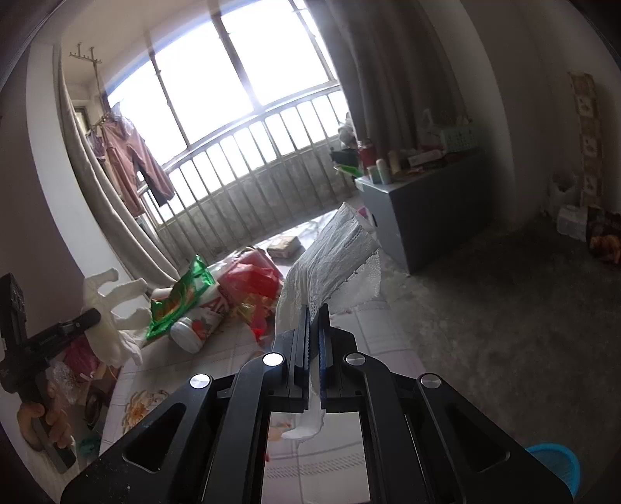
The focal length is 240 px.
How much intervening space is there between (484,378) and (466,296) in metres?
0.342

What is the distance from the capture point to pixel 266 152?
1896mm

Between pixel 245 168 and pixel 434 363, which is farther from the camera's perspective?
pixel 245 168

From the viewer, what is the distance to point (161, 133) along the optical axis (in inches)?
67.84

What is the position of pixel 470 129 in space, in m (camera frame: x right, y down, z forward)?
(0.704, -0.578, 0.802)

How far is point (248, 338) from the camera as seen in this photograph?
34.1cm

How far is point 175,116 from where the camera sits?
1660mm

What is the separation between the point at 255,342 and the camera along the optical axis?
1.071 ft

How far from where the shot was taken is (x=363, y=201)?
114.4cm

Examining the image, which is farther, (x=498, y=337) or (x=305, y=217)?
(x=305, y=217)

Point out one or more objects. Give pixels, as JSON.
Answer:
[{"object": "white paper towel", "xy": [334, 256]}, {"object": "blue bin", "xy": [559, 461]}]

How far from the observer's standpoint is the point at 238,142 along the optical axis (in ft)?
5.915

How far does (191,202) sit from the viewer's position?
77.76 inches

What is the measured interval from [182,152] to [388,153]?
71.60 inches

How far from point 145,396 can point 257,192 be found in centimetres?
196.7

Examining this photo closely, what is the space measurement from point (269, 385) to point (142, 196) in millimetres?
2456

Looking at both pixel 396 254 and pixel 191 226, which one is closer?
pixel 396 254

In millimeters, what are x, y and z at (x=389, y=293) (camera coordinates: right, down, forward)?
(306, 156, 954)
